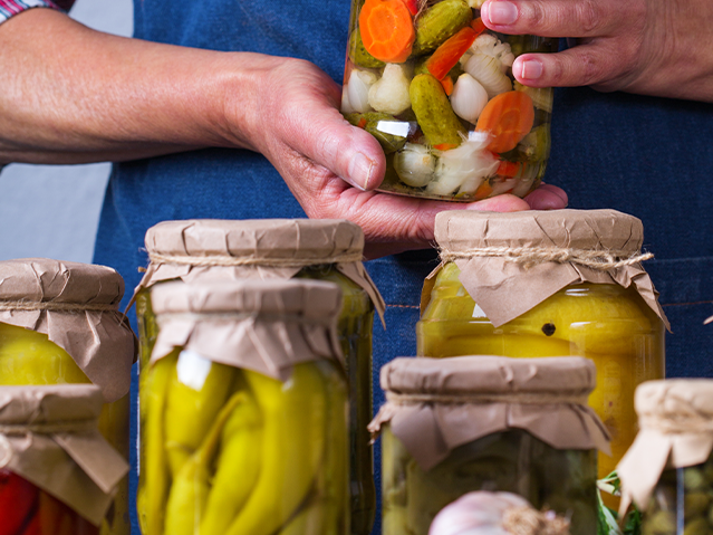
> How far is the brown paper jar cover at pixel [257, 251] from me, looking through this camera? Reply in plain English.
It's roughly 25.4 inches from the lens.
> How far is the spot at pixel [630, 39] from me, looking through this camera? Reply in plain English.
It's roughly 36.7 inches from the lens.
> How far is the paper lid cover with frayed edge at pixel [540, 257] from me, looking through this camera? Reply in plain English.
It's roughly 27.1 inches from the lens.
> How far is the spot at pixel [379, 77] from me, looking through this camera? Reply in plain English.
It's roughly 32.2 inches from the lens.
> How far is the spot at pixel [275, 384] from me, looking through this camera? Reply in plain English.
It's roughly 23.1 inches from the lens.
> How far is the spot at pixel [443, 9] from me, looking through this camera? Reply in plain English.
It's roughly 31.3 inches from the lens.
